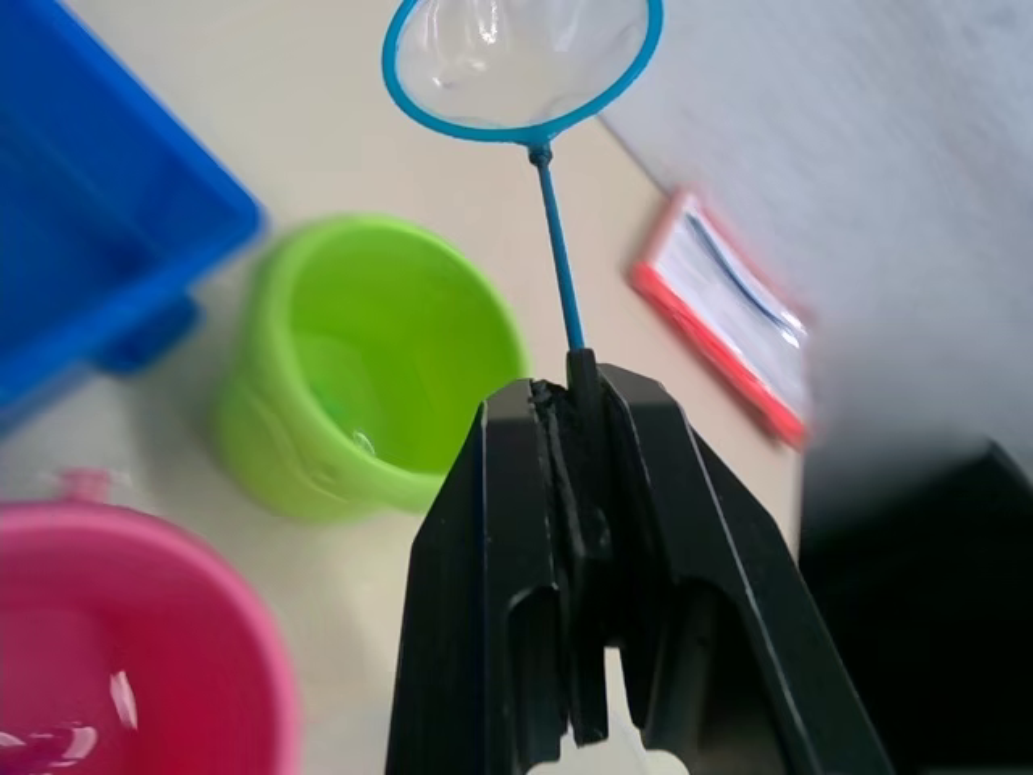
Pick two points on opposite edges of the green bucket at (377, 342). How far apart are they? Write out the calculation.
Physical span ≈ 12.3 cm
Endpoints: (260, 500), (449, 246)
Apparent span = √((449 − 260)² + (500 − 246)²) = 317 px
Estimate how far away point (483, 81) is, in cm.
17.5
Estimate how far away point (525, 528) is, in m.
0.061
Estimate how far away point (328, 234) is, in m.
0.227
